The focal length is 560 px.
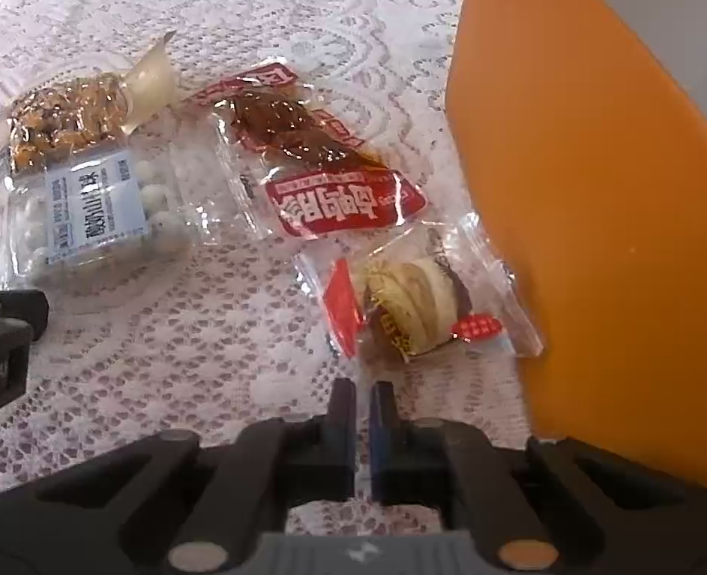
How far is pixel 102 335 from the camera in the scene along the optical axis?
0.189 metres

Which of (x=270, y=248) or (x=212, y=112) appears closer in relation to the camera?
(x=270, y=248)

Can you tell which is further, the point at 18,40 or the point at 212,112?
the point at 18,40

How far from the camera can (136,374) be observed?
18.1cm

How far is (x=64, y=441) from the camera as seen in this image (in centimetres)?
16.3

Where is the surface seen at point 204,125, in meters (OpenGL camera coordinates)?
(-0.074, 0.079, -0.263)

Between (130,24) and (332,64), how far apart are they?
0.504 ft

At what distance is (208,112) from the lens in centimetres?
26.8

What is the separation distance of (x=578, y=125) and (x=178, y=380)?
14.9 centimetres

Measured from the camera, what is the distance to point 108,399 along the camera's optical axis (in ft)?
0.571

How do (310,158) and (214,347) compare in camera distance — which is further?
(310,158)

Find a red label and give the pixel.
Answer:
(343, 310)

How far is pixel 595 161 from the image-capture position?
134mm

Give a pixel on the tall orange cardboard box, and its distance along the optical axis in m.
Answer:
(636, 221), 0.118 m

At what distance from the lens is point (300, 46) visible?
12.49 inches

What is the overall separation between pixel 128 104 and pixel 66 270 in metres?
0.096

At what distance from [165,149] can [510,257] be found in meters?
0.165

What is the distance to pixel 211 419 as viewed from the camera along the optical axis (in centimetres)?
17.4

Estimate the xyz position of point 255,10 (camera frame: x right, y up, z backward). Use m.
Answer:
(-0.068, 0.188, -0.347)
